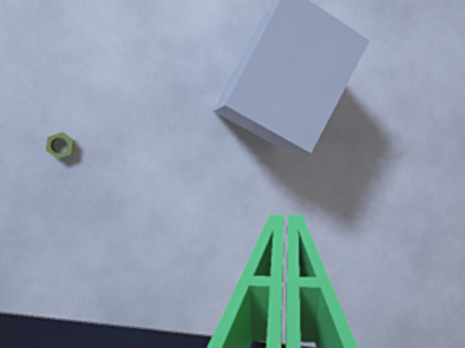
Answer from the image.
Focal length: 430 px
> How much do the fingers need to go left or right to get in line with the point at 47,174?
5 inches to the left.
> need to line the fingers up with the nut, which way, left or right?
Left.
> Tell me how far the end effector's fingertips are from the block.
Around 4 inches.
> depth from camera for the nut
Around 9 inches.
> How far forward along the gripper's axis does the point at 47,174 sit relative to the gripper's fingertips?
Around 4 inches.
